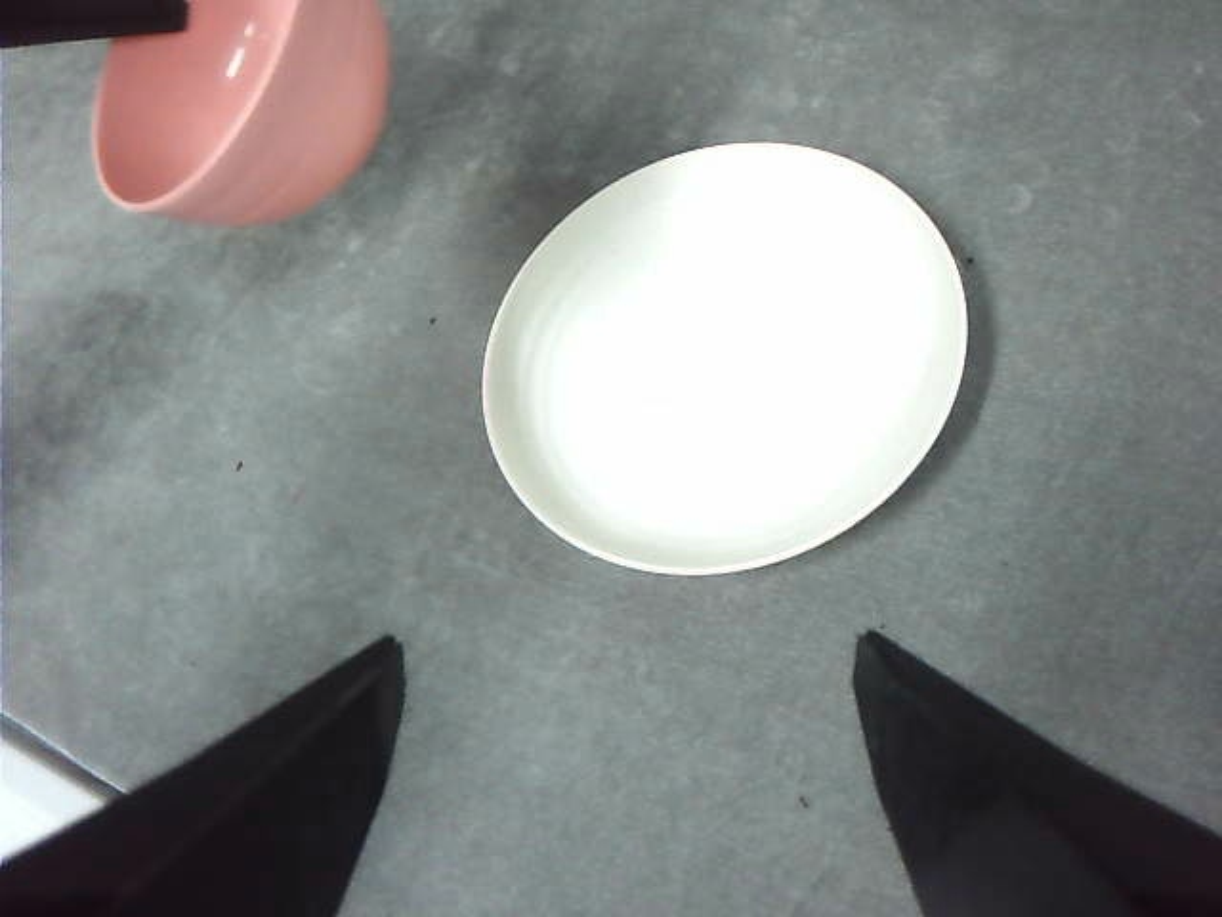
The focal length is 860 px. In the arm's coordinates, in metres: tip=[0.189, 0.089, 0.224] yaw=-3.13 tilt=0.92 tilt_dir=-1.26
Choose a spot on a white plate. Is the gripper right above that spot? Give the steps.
White plate: at (722, 362)
Where the gripper would land: (836, 817)
Error right in the image: about -0.027 m
Error up in the image: about 0.181 m
Image right, in the arm's axes = (cos(yaw), sin(yaw)) = (cos(-3.13), sin(-3.13)) = (-1.000, -0.012)
Image up, in the arm's axes = (-sin(yaw), cos(yaw)) = (0.012, -1.000)
Move = error right * image right + error up * image up = -0.027 * (-1.000, -0.012) + 0.181 * (0.012, -1.000) = (0.029, -0.181) m
Target = tip + move = (0.189, 0.089) + (0.029, -0.181) = (0.218, -0.092) m
Length of the move = sqrt(0.029^2 + (-0.181)^2) = 0.183 m
Lined up (within 0.02 m)? 0.183 >= 0.02, so no
